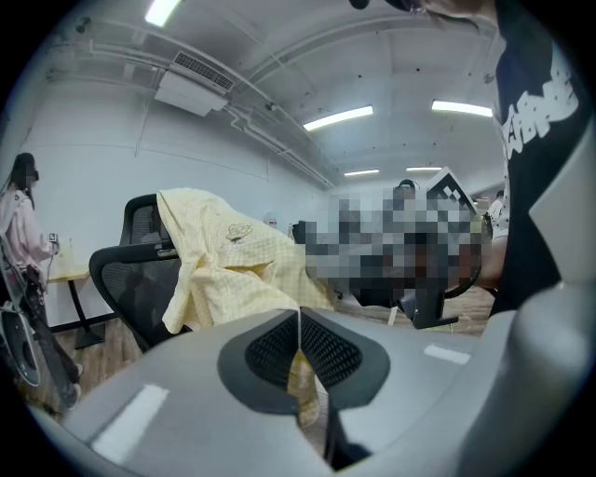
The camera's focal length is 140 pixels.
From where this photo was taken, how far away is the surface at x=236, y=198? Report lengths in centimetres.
258.8 centimetres.

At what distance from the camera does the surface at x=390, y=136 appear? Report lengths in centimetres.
327.1 centimetres.

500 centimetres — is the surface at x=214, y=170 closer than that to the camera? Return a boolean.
True

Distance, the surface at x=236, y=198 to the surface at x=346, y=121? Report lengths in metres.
3.410 metres.

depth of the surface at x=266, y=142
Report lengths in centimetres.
257.5 centimetres.

